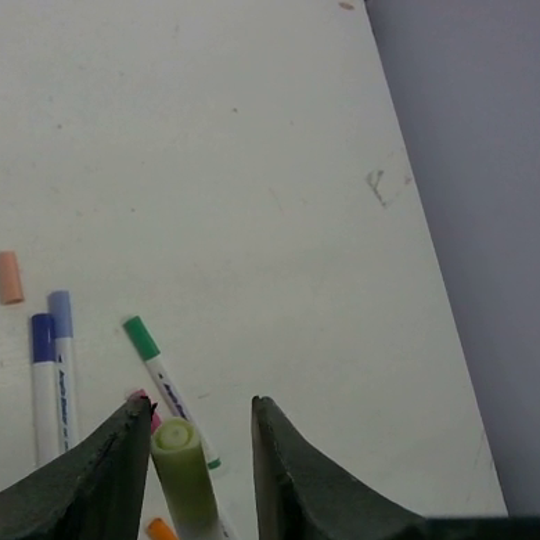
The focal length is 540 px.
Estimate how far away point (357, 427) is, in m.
0.509
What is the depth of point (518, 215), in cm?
64.1
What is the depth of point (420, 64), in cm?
70.3
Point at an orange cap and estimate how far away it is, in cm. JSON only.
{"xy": [4, 261], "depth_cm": 32.4}
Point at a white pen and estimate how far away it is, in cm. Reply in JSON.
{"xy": [57, 302], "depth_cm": 34.0}
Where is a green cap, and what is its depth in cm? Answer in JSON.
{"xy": [135, 328], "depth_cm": 37.2}
